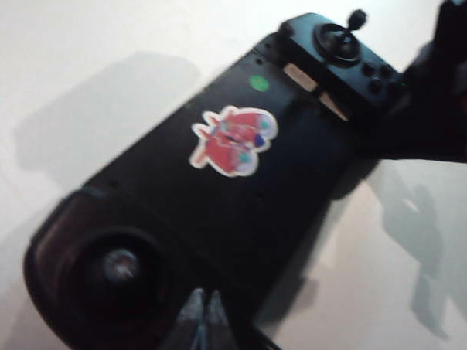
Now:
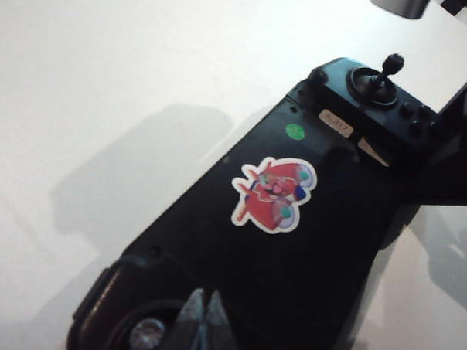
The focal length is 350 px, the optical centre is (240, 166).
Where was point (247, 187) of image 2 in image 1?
[208, 132]
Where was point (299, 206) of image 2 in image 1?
[258, 153]
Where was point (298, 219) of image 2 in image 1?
[255, 165]
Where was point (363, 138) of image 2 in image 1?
[325, 93]
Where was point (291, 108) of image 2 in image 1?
[257, 61]
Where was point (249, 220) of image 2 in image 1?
[207, 163]
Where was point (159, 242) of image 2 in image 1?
[117, 179]
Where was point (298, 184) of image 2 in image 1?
[257, 132]
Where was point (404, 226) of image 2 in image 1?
[361, 180]
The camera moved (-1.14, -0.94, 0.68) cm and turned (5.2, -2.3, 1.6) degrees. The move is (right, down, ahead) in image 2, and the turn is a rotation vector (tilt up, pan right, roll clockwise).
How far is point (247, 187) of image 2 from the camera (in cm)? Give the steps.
Same point in image 1: (208, 132)
Lens distortion: small
Without the rotation = (208, 132) rotated by (-5.2, 2.3, -1.6) degrees = (222, 165)
Shift in x = 222 − 247 = -25 px
Pixels from centre = 222 − 240 = -18 px
Depth = (focal length × move right − pixels from centre × move ahead) / shift = (350 × (-1.14) − (-18) × 0.68) / (-25) = (-399 − (-12.24)) / (-25) = -386.76 / (-25) = 15.5 cm
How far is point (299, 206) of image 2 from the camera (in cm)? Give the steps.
Same point in image 1: (258, 153)
Lens distortion: small
Without the rotation = (258, 153) rotated by (-5.2, 2.3, -1.6) degrees = (272, 184)
Shift in x = 272 − 299 = -27 px
Pixels from centre = 272 − 240 = 32 px
Depth = (focal length × move right − pixels from centre × move ahead) / shift = (350 × (-1.14) − 32 × 0.68) / (-27) = (-399 − 21.76) / (-27) = -420.76 / (-27) = 15.6 cm
